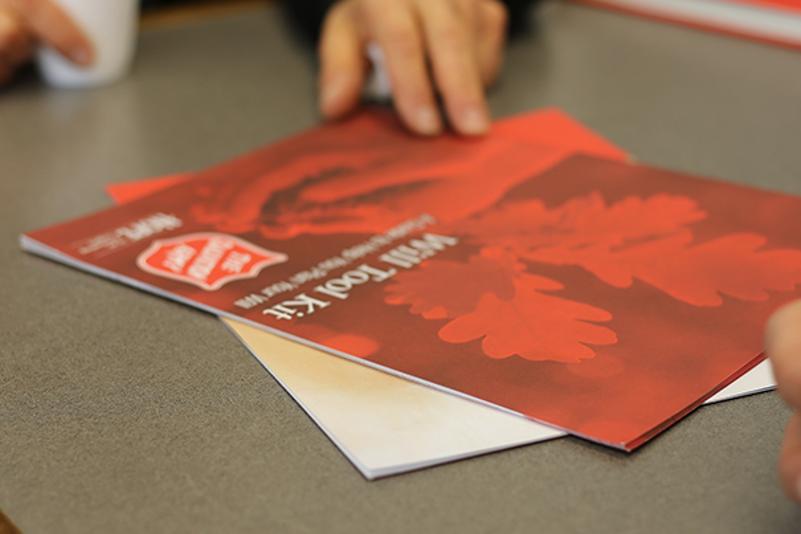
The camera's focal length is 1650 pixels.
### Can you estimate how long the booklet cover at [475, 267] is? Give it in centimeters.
29.4 centimetres

